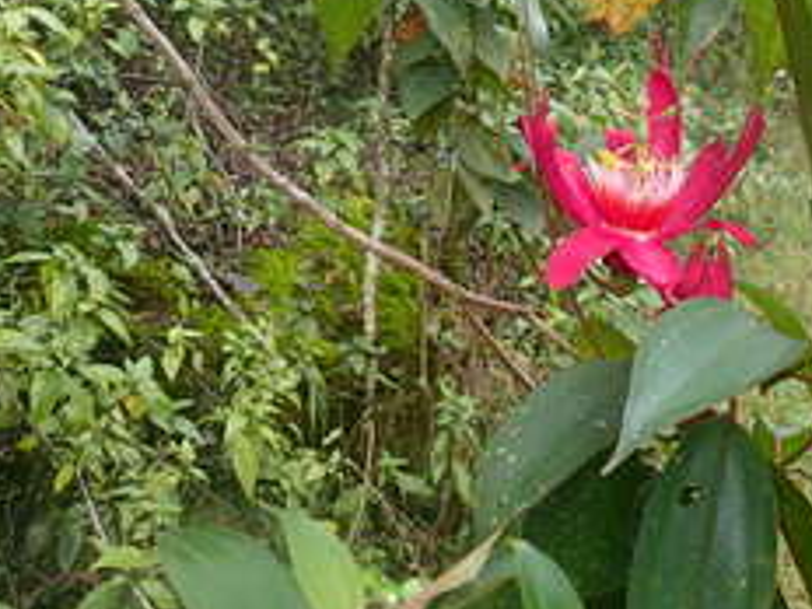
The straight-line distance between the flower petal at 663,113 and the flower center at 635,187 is 6 centimeters.
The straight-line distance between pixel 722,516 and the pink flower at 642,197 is 15 centimeters.
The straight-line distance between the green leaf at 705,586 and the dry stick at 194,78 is 42 centimeters.
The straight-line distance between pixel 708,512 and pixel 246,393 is 59 centimeters.
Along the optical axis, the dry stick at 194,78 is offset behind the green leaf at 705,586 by 27 centimeters.
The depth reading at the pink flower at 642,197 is 76 centimeters.
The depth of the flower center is 76 centimeters.
